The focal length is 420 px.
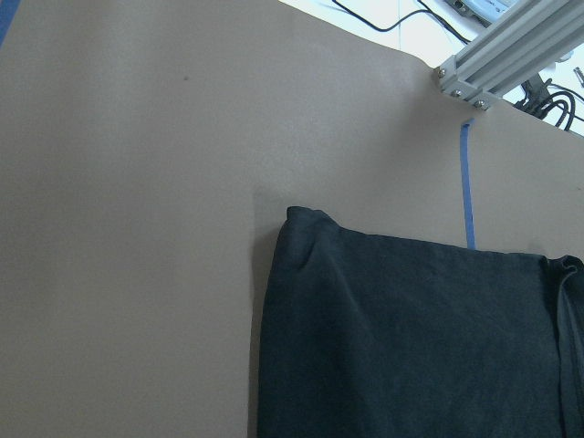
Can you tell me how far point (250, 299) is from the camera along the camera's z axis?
287 millimetres

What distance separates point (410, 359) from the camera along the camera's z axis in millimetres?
317

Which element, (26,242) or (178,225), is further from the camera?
(178,225)

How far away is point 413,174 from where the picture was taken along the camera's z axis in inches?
15.28

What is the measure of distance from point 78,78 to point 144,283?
0.475 ft

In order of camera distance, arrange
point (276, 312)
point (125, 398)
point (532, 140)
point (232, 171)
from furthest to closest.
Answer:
point (532, 140) → point (232, 171) → point (276, 312) → point (125, 398)

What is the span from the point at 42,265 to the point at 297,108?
0.221m

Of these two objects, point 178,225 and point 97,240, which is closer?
point 97,240

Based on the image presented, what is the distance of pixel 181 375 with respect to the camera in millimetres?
252

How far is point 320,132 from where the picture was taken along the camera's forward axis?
35.7 centimetres

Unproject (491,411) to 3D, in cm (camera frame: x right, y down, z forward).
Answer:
(15.8, 15.1, 33.6)

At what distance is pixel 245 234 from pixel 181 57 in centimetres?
14.5

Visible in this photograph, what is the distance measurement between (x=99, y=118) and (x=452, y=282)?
301 mm

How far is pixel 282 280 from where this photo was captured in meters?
0.282

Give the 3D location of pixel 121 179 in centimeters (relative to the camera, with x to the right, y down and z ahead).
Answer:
(-11.0, -2.7, 27.5)

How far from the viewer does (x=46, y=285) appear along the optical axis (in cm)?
23.8

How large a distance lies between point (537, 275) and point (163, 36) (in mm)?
397

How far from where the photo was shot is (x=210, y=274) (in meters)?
0.280

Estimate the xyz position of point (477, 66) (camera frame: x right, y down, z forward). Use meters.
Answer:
(0.176, -0.148, 0.403)

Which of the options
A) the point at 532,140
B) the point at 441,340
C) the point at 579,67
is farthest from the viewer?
the point at 579,67

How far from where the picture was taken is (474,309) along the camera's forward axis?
36.2 centimetres

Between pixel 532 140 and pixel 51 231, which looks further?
pixel 532 140

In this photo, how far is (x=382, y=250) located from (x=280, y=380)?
133 mm
